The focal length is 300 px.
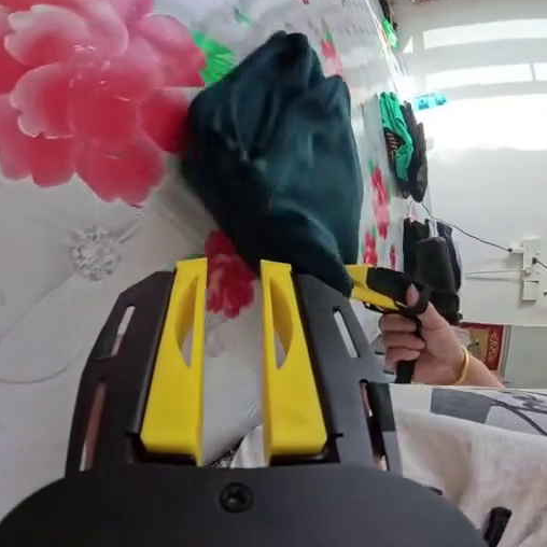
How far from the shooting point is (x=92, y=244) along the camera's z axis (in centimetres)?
16.0

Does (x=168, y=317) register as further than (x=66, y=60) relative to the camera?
No

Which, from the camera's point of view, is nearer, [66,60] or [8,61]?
[8,61]

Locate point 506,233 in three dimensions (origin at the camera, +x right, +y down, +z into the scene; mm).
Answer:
(1257, -201, 1346)

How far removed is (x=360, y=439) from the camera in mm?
64

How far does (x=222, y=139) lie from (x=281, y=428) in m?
0.20

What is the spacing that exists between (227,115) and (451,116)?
1.81 meters

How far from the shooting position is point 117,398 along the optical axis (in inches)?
2.55

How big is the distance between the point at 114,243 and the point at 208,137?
4.07 inches

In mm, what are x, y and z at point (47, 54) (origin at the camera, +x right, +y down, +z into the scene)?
(-134, -133, 120)

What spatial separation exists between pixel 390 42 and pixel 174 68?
1.79 meters

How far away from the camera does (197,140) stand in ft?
0.69

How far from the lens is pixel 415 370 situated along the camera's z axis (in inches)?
13.01

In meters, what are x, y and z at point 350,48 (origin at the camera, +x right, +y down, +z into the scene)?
(0.221, -0.595, 0.665)

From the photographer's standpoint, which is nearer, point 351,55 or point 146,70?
point 146,70

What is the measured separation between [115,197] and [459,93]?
6.481ft

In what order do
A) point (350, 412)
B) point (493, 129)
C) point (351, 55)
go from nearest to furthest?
point (350, 412) < point (351, 55) < point (493, 129)

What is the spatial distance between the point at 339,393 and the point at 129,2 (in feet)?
0.94

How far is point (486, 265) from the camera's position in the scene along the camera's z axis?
4.636ft

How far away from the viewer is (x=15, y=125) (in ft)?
0.37

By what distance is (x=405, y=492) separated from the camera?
0.161ft

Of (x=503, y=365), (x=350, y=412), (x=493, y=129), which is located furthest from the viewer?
(x=503, y=365)

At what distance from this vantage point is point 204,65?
22.9cm
